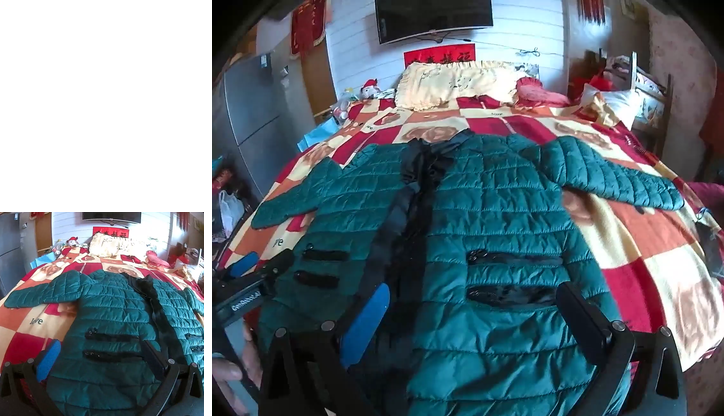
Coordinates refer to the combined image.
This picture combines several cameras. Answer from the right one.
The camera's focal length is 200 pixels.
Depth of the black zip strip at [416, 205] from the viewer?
Its depth is about 28.4 centimetres.
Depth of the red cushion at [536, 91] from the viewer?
Its depth is about 90.4 centimetres.
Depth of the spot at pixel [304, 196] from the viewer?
Its depth is about 33.3 centimetres.
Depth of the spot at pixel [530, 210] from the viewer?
Its depth is about 26.9 centimetres.
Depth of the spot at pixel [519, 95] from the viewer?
Its depth is about 95.4 centimetres.
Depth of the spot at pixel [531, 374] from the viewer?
Its depth is about 12.6 centimetres.
